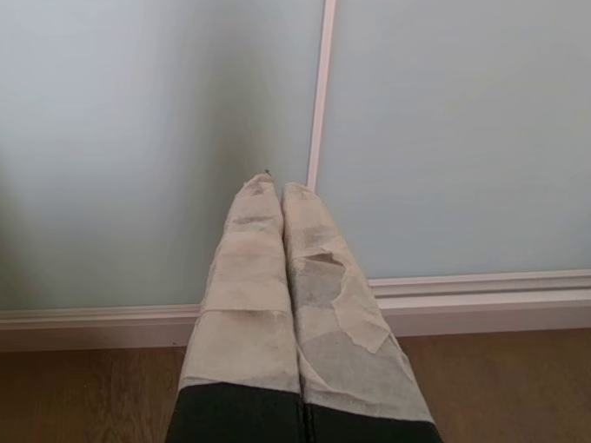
<question>Which one's nearer, point (60, 314) or point (48, 107)?</question>
<answer>point (48, 107)</answer>
<question>Is the door near (14, 89) nearer to the point the photo was taken from than the pale bottom track near (536, 300)?</question>
<answer>yes</answer>
<question>What is the direct line distance between point (193, 287) and the pale bottom track near (536, 300), in inches?</question>
<answer>21.1 inches</answer>
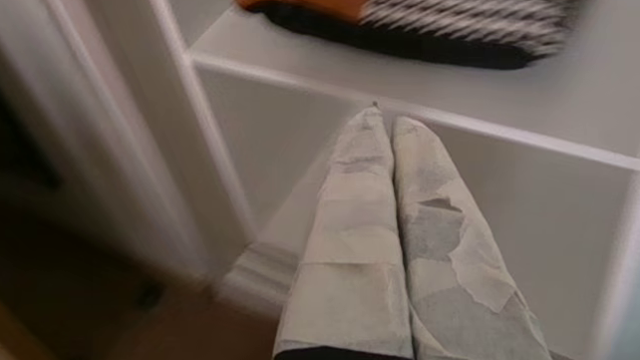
<question>Which one's nearer, point (57, 332) or point (111, 123)?</question>
<answer>point (111, 123)</answer>
<question>Is point (157, 180) nearer to the point the photo was taken from than point (275, 146)?</question>
<answer>yes</answer>
<question>What is the direct line distance between point (275, 146) and point (209, 179), in inches?</question>
<answer>6.2 inches</answer>
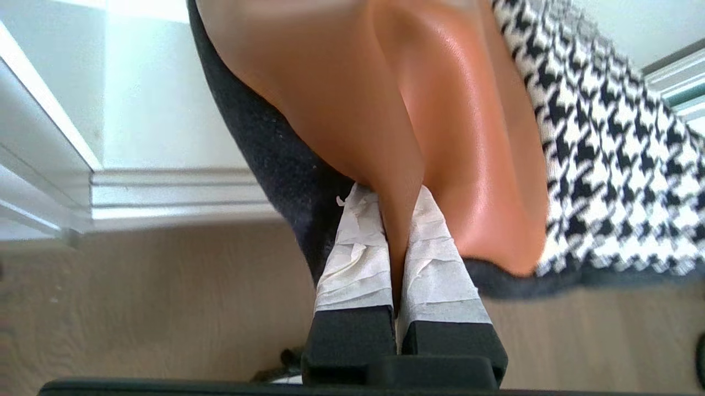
<question>Which one's nearer, point (32, 133) or point (656, 318)?</question>
<answer>point (32, 133)</answer>
<question>Is point (97, 343) nearer to the point the photo was taken from than point (650, 305)?</question>
<answer>yes</answer>
<question>What is the direct line distance between point (32, 133) and point (681, 77), in inches?</question>
<answer>30.4 inches</answer>
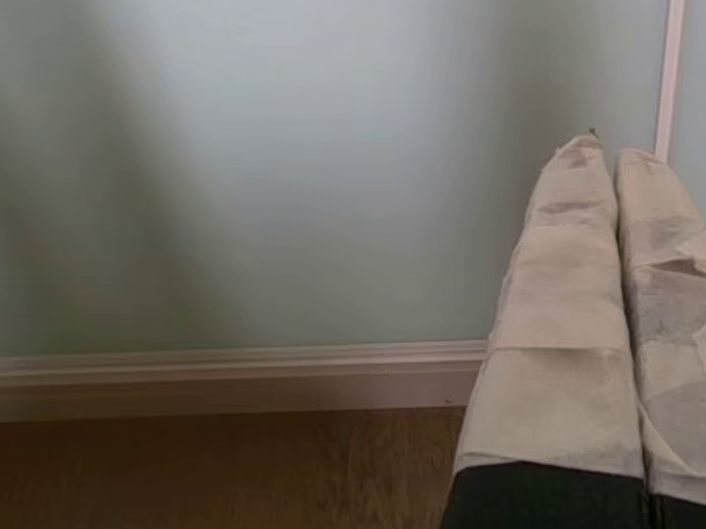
<question>Which one's nearer, point (503, 159) or the floor near (197, 518)?</question>
<answer>point (503, 159)</answer>
<question>Is point (691, 162) nearer to the point the photo was taken from than point (102, 363)?</question>
<answer>yes</answer>
<question>What is the direct line distance between point (503, 159) and the floor near (197, 518), in inches?</question>
<answer>18.2 inches</answer>
